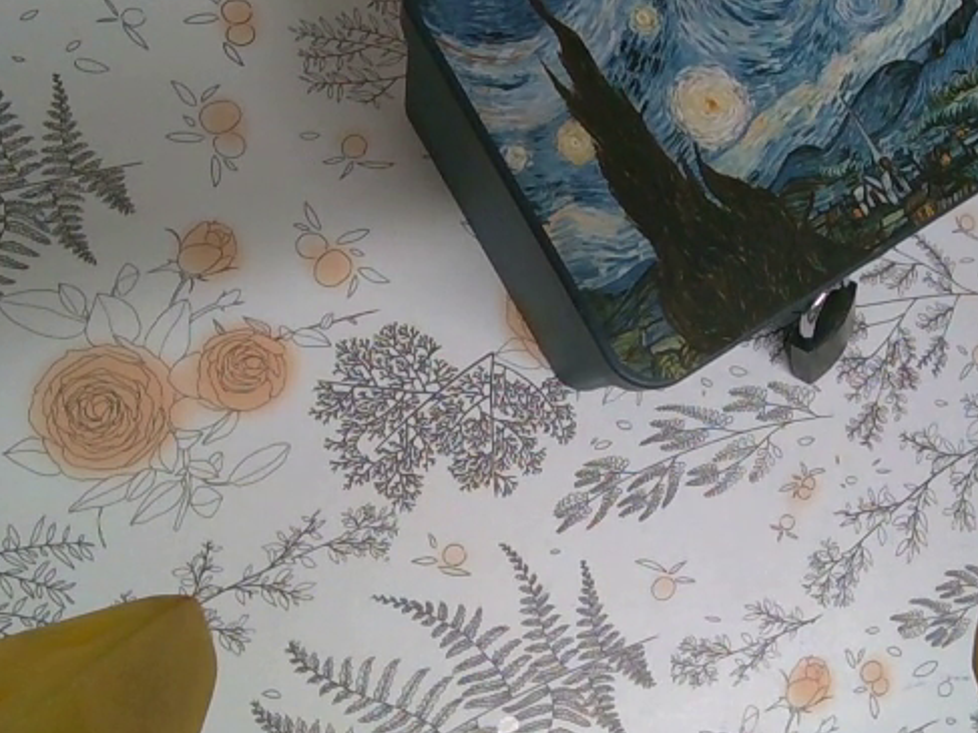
<question>Does the end effector need a leftward or rightward shift to align with the swirl-painted box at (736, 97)? Tell me briefly.</question>
<answer>Right for the swirl-painted box.</answer>
<question>How much left-right adjustment before the fingers are lined up with the tiny dark padlock? Round it. Tell me briefly.</question>
<answer>Something like 3 inches to the right.</answer>
<question>in gripper-cam coordinates, is the swirl-painted box an up move or a down move? Answer in a sentence.</question>
<answer>I'd say up.</answer>
<question>Ignoring left-right and up-down, how far ahead of the fingers along the gripper's axis is the swirl-painted box? Round it. Tell me briefly.</question>
<answer>Close to 6 inches.</answer>
<question>Estimate how far from the lens the tiny dark padlock is. Round it. Tell me briefly.</question>
<answer>Around 10 inches.</answer>
